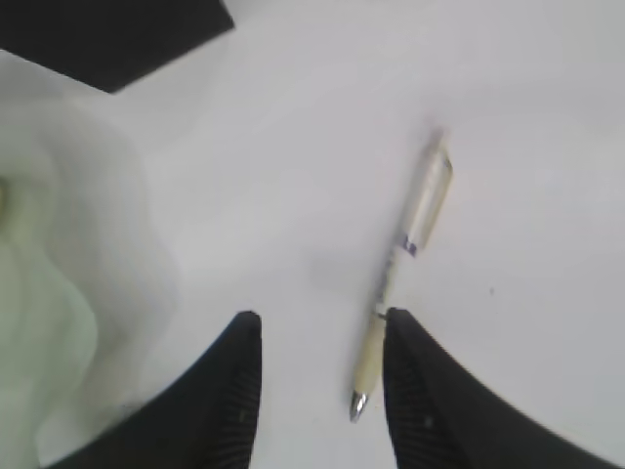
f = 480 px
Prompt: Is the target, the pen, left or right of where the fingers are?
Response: Right

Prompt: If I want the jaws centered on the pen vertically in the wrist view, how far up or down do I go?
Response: Up 1cm

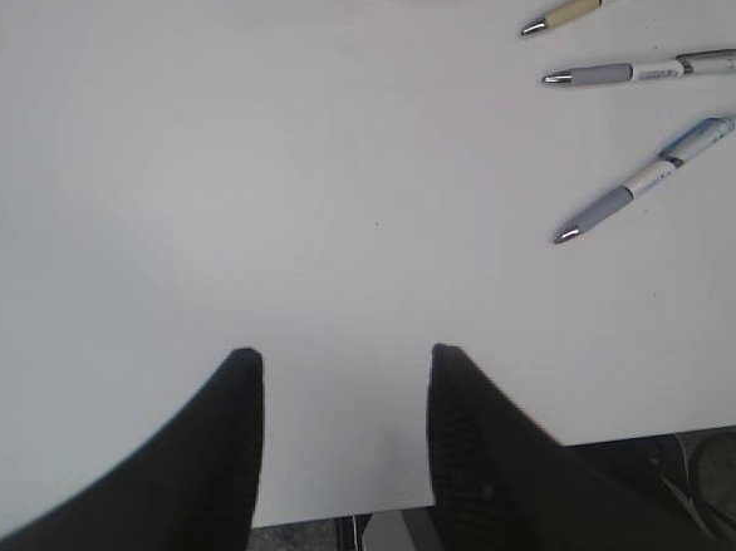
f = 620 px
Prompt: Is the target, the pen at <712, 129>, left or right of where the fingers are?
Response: Right

